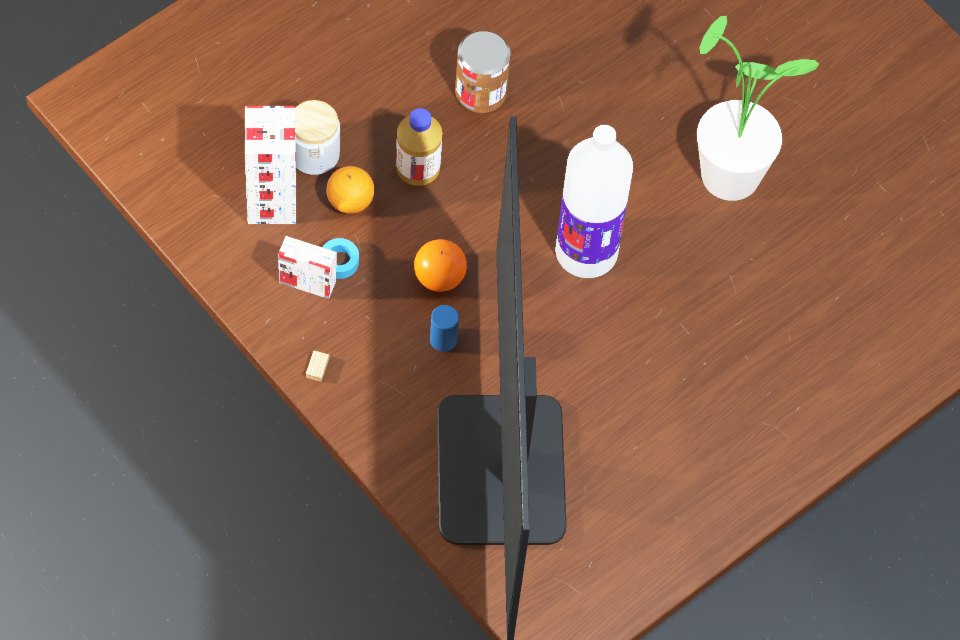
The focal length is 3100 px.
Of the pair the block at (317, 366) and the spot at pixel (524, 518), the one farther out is the block at (317, 366).
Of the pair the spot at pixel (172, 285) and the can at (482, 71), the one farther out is the spot at pixel (172, 285).
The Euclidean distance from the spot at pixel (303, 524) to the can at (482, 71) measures 0.86m.
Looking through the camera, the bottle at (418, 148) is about 4.29m away.
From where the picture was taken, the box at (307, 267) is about 4.22m away.
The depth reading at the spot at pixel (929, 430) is 4.93m.
